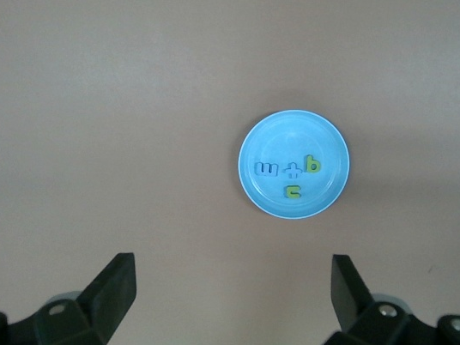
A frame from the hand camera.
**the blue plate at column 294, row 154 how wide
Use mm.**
198 mm

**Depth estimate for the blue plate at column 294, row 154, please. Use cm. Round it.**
62 cm

